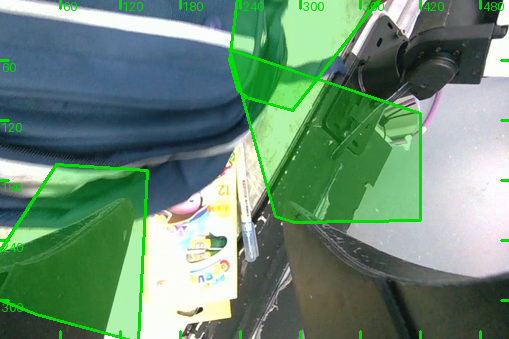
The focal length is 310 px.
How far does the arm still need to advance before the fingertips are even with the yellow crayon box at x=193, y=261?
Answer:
I'd say 3.7 cm.
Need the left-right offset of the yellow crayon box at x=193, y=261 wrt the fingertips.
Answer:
It's 1.9 cm left.
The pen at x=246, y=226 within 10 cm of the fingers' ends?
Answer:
No.
